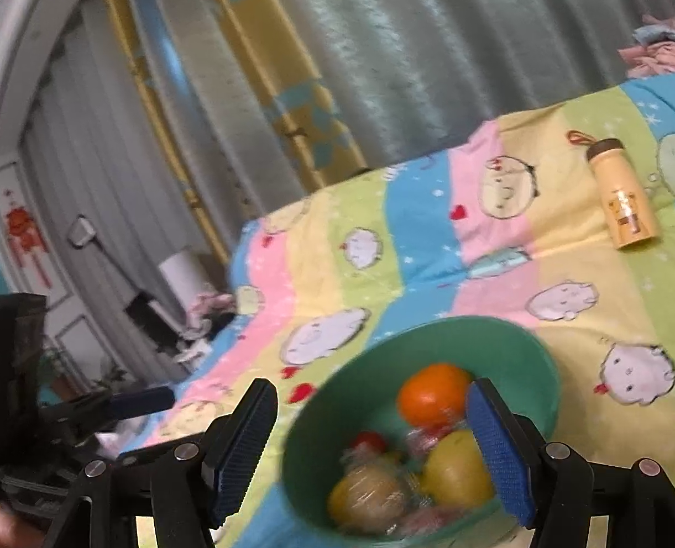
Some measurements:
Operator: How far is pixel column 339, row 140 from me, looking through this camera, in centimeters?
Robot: approximately 102.4 cm
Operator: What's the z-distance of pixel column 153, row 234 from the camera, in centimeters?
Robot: approximately 149.0 cm
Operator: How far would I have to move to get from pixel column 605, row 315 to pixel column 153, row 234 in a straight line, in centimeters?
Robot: approximately 171.4 cm
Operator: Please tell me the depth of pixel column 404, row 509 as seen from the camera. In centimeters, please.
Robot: approximately 16.2 cm
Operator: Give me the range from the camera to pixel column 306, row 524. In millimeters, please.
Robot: approximately 157 mm
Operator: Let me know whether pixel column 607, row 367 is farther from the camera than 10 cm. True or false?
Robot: true
